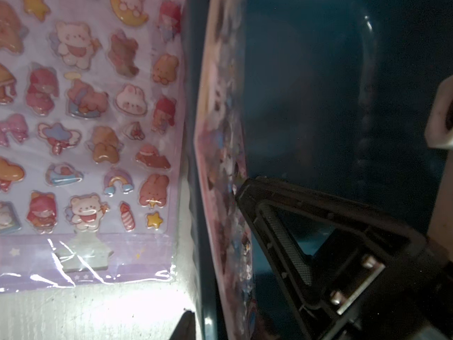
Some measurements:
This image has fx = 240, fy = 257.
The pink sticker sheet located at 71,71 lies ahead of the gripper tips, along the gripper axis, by 2.4 in.
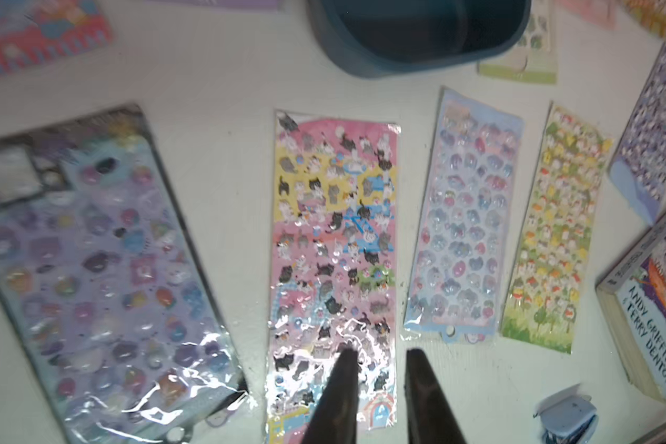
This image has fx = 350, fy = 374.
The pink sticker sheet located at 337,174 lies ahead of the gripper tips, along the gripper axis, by 6.8 in.
